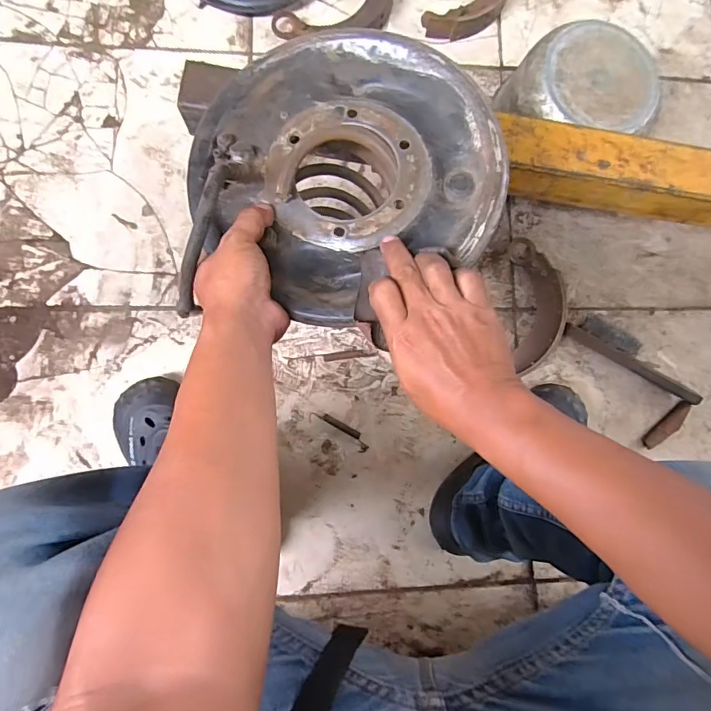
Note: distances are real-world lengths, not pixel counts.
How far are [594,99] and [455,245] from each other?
1.445 ft

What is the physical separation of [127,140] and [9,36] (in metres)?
0.225

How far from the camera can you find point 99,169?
695mm

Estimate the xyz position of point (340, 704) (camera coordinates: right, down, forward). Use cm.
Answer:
(-0.8, 22.1, 29.6)

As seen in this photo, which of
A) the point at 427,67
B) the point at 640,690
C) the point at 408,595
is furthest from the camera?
the point at 408,595

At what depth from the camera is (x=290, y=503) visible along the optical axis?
66.6 cm

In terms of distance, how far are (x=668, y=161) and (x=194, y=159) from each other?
1.828 feet

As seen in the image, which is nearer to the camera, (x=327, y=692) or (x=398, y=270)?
(x=327, y=692)

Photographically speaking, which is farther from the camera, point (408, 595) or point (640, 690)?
point (408, 595)

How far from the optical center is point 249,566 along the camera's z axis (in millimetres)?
243

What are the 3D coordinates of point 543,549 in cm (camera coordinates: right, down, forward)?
(19.9, 20.4, 48.3)

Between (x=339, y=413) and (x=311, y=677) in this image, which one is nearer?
(x=311, y=677)

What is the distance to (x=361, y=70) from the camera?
1.431ft

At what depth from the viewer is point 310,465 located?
666 mm

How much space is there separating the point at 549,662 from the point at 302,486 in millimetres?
412

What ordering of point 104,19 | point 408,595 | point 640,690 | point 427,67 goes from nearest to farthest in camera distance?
point 640,690
point 427,67
point 408,595
point 104,19

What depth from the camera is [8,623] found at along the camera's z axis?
208mm

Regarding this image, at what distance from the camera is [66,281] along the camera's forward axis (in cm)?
68.0

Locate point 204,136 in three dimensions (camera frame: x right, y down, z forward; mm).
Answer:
(-132, -193, 422)

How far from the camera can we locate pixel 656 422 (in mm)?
707

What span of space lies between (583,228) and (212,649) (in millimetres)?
760

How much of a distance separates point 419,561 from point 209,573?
500 mm

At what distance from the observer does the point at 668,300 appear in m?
0.743
